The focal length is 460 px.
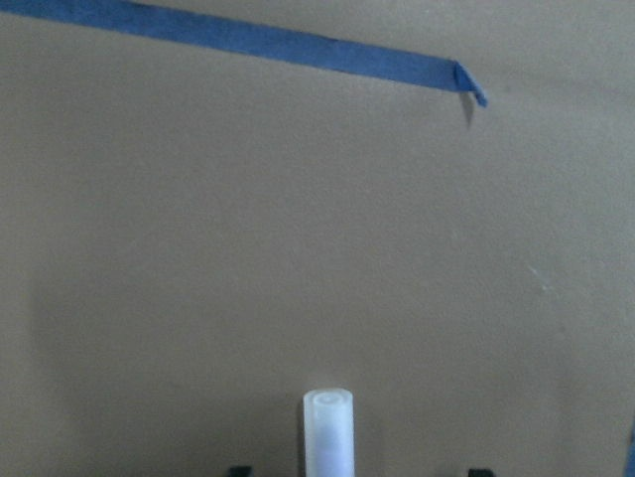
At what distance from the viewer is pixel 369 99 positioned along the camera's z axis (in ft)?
0.493

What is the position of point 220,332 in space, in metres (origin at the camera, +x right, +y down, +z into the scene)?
(-0.032, 0.031, 0.151)

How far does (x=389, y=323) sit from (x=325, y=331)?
2.2 cm

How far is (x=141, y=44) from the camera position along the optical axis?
144 millimetres

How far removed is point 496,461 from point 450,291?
62 millimetres

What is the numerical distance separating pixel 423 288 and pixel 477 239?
25 millimetres

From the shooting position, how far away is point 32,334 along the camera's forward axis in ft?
0.480

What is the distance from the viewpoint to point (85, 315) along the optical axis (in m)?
0.147

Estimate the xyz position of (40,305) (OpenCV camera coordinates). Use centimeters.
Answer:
(-8.9, 2.2, 14.6)

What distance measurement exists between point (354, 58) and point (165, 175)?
0.072 meters

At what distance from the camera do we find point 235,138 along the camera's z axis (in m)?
0.148

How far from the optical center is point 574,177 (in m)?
0.157

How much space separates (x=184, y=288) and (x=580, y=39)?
157 mm

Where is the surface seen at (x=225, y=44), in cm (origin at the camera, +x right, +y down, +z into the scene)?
(-3.0, -6.1, 14.6)

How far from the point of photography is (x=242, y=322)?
15.1 centimetres

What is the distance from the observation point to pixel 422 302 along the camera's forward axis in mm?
155

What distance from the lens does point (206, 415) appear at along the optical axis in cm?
15.2

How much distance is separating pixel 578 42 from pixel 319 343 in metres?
0.134
